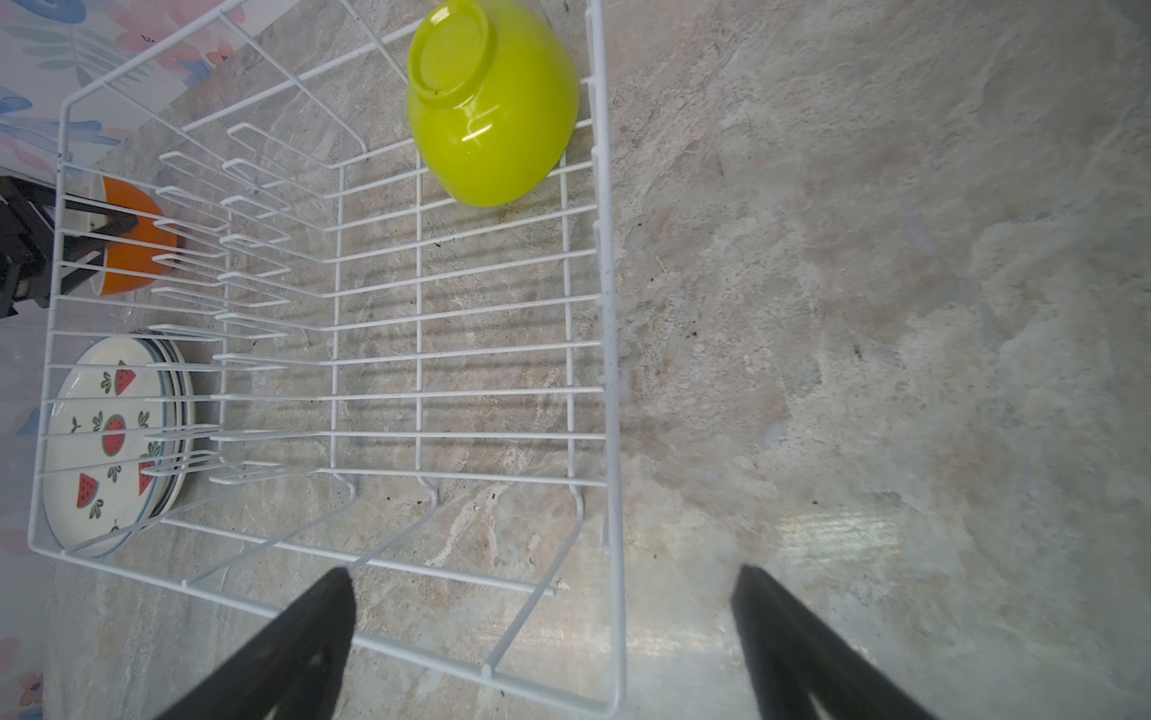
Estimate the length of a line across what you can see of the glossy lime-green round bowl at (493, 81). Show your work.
Real span ≈ 9.9 cm
Edges: (407, 103), (578, 103)
Apparent span = 578 − 407 = 171 px
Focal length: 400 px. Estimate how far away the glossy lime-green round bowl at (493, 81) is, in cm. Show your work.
Depth = focal length × real span / apparent span = 400 × 9.9 / 171 = 23.2 cm
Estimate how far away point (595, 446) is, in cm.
25.3
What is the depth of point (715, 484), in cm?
22.5
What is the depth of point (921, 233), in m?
0.197
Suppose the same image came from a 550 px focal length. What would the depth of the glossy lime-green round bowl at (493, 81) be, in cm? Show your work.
Depth = focal length × real span / apparent span = 550 × 9.9 / 171 = 31.8 cm
